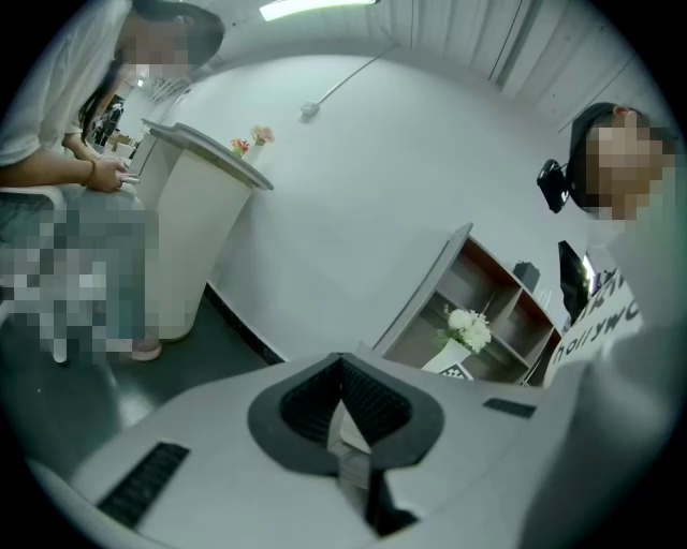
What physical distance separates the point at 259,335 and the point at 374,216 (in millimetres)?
783

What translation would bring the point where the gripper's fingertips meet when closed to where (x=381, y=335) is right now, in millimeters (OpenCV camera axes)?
(157, 199, 524)

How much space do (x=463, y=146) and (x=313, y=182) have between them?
761 mm

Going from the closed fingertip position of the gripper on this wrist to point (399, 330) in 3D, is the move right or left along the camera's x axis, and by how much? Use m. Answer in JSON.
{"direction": "right", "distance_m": 0.185}

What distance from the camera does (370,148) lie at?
640 mm

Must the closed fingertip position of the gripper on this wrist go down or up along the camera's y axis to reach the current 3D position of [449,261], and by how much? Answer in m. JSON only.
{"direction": "up", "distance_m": 0.096}

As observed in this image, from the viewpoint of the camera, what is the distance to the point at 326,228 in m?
0.679

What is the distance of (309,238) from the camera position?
694 mm

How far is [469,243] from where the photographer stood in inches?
18.59

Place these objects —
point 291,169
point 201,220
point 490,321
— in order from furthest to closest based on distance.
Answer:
point 291,169 → point 490,321 → point 201,220

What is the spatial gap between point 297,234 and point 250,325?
0.525 m

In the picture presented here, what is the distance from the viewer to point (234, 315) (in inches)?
30.02

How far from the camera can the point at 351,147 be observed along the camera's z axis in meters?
0.657

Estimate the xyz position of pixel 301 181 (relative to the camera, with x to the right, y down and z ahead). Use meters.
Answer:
(-0.194, -0.446, 0.704)

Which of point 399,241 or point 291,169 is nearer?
point 399,241

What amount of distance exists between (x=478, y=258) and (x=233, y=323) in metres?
1.179

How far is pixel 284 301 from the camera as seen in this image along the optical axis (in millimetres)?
716

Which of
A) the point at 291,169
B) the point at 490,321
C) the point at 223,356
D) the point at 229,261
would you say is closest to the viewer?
the point at 490,321

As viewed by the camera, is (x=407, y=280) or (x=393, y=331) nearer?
(x=393, y=331)

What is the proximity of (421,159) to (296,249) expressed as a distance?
2.308 feet

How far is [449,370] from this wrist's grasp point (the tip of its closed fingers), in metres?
0.314

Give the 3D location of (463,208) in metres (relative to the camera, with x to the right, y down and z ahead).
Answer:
(0.519, -0.282, 0.568)

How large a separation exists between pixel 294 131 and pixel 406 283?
0.998 metres

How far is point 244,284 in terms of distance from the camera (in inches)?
30.00

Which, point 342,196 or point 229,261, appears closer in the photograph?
point 342,196

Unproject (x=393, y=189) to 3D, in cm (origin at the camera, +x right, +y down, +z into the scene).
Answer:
(22.1, -36.3, 62.5)

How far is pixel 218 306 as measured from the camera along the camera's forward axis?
2.581 feet
